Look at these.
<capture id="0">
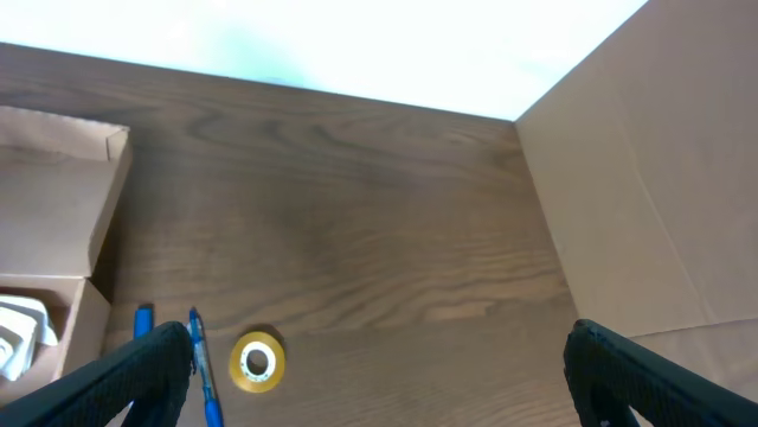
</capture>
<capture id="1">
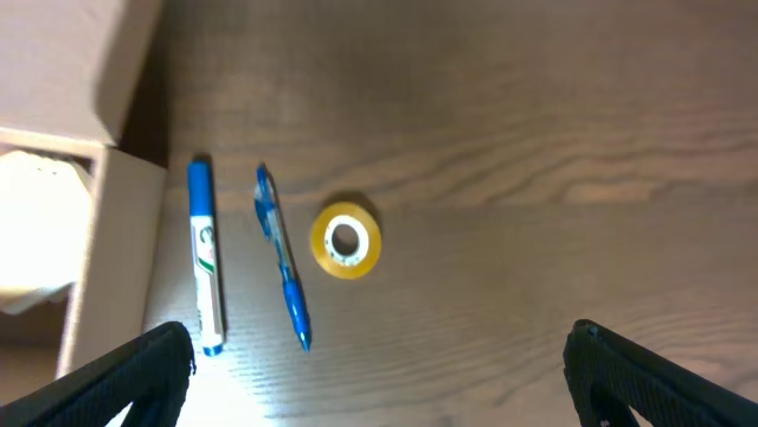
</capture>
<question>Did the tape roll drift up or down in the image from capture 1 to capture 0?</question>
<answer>down</answer>
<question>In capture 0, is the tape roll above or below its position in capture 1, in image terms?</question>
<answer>below</answer>
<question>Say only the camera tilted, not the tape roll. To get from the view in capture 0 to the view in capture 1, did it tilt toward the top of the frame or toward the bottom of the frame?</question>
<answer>toward the bottom of the frame</answer>
